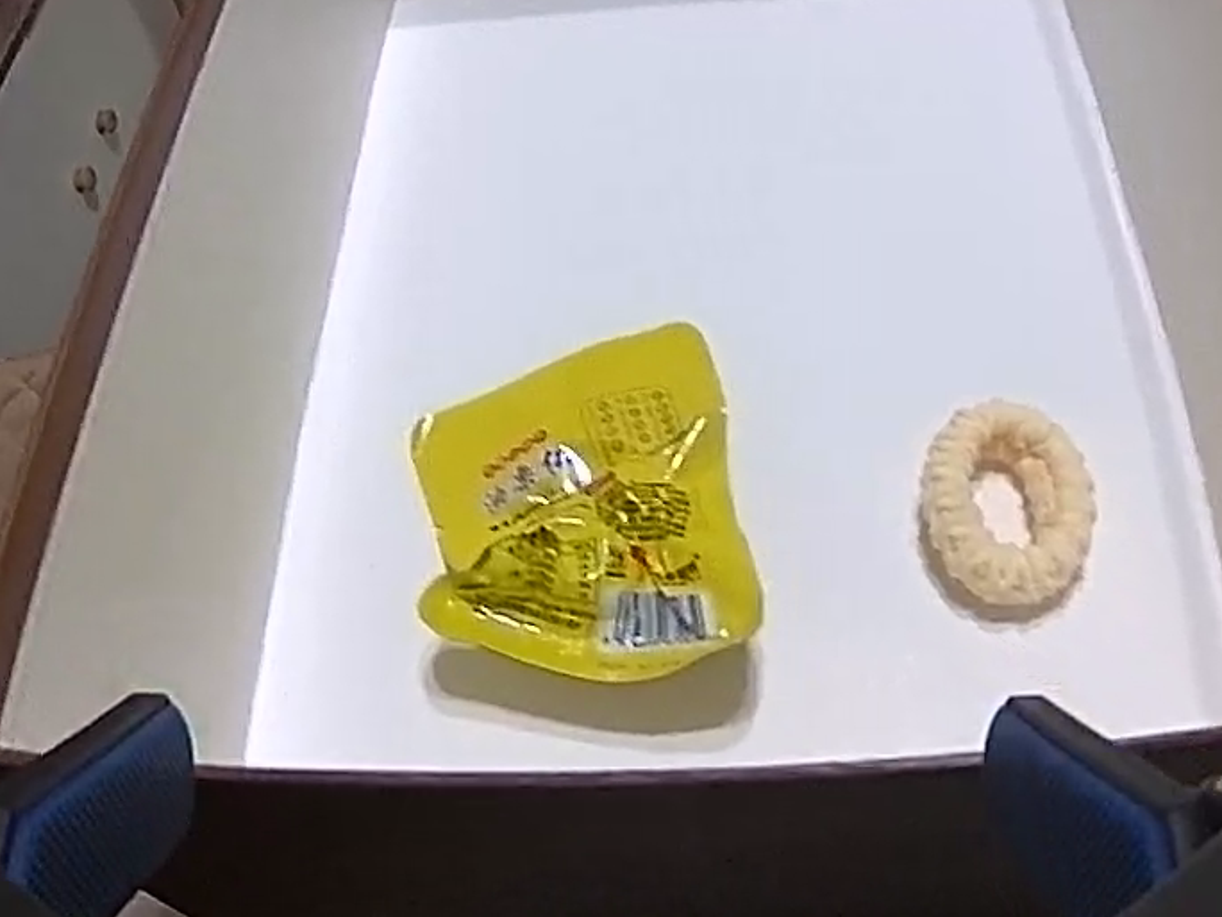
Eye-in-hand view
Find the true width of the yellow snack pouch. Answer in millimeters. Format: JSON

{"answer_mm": 75}

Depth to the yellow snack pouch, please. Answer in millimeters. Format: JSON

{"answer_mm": 331}

